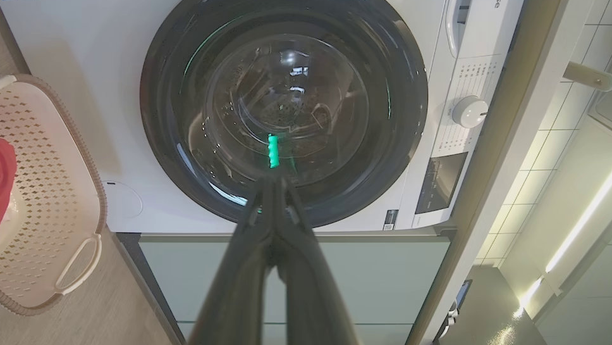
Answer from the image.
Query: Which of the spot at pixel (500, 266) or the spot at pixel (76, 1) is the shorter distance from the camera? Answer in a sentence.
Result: The spot at pixel (76, 1) sits closer.
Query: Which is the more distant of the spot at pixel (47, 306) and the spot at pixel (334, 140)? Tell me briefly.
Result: the spot at pixel (334, 140)
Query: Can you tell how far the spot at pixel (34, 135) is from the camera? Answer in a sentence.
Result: I'd estimate 17.3 inches.
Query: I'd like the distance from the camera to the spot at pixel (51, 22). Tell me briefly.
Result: 17.4 inches from the camera.
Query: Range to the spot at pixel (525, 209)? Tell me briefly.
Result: Depth: 59.3 inches.
